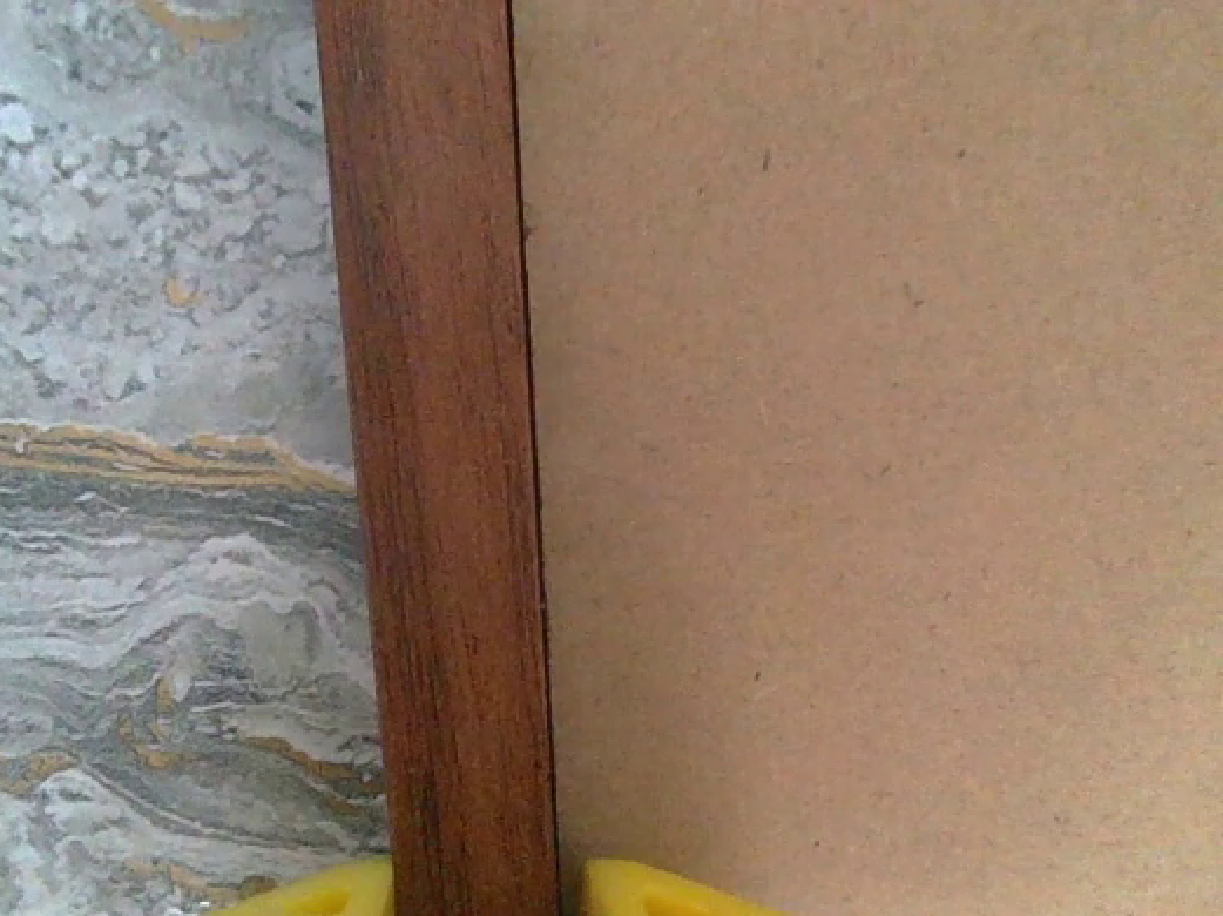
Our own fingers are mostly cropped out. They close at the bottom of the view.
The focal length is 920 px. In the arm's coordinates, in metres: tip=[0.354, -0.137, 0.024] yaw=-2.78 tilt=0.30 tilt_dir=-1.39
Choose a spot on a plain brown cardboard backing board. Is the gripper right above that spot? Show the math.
Plain brown cardboard backing board: pixel (876, 264)
Spot straight below the gripper: (496, 911)
Offset right in the picture ≈ 0.037 m
Offset up in the picture ≈ 0.064 m
Picture right, in the arm's axes = (cos(yaw), sin(yaw)) = (cos(-2.78), sin(-2.78)) = (-0.935, -0.354)
Picture up, in the arm's axes = (-sin(yaw), cos(yaw)) = (0.354, -0.935)
Move = offset right × picture right + offset up × picture up = 0.037 × (-0.935, -0.354) + 0.064 × (0.354, -0.935) = (-0.012, -0.073) m
New position = tip + move = (0.354, -0.137) + (-0.012, -0.073) = (0.342, -0.210) m
Distance to move = √((-0.012)² + (-0.073)²) = 0.074 m
Lined up (within 0.02 m)? 0.074 ≥ 0.02, so no
